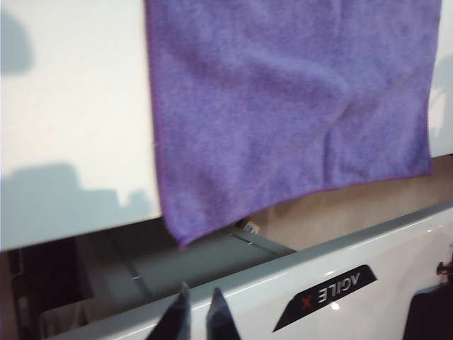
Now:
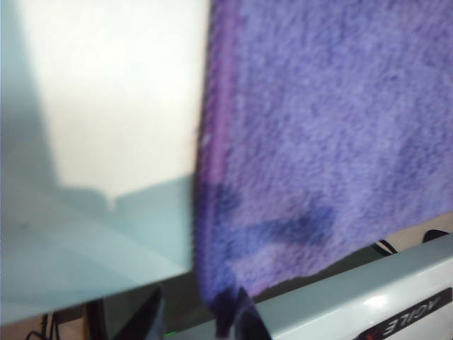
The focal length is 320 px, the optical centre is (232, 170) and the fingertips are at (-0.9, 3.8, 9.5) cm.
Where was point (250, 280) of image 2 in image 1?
[195, 226]
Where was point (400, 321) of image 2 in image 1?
[330, 291]
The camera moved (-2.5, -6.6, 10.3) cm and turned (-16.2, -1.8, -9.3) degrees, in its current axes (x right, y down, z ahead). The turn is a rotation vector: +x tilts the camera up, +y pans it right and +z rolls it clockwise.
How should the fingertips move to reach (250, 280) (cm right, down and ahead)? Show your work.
Same point in image 1: (195, 226)
Lens distortion: small
With the camera's turn undone = (195, 226) rotated by (16.2, 1.8, 9.3) degrees = (204, 129)
Disparity in y = 129 - 280 = -151 px
Pixels from centre = 129 - 170 = -41 px
Depth = (focal length * move down - pixels from centre * move ahead) / disparity = (320 * (-6.6) - (-41) * 10.3) / (-151) = (-2112 - (-422.3)) / (-151) = -1689.7 / (-151) = 11.2 cm
Right of the camera = (x - centre x) * depth / focal length = (250 - 232) * 11.2 / 320 = 0.6 cm
Down from the camera = (y - centre y) * depth / focal length = (280 - 170) * 11.2 / 320 = 3.9 cm
From the fingertips = (right, down, depth) - fingertips = (0.6, 3.9, 11.2) - (-0.9, 3.8, 9.5) = (1.5, 0.1, 1.7) cm
If I closed now, would that point be between the fingertips? no
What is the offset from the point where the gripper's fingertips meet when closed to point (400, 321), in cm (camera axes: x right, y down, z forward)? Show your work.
Same point in image 1: (330, 291)
Lens distortion: small
With the camera's turn undone = (330, 291) rotated by (16.2, 1.8, 9.3) degrees = (321, 210)
Disparity in y = 210 - 321 = -111 px
Pixels from centre = 210 - 170 = 40 px
Depth = (focal length * move down - pixels from centre * move ahead) / disparity = (320 * (-6.6) - 40 * 10.3) / (-111) = (-2112 - 412) / (-111) = -2524 / (-111) = 22.7 cm
Right of the camera = (x - centre x) * depth / focal length = (400 - 232) * 22.7 / 320 = 11.9 cm
Down from the camera = (y - centre y) * depth / focal length = (321 - 170) * 22.7 / 320 = 10.7 cm
From the fingertips = (right, down, depth) - fingertips = (11.9, 10.7, 22.7) - (-0.9, 3.8, 9.5) = (12.8, 6.9, 13.2) cm
If I closed now, would that point be between the fingertips? no
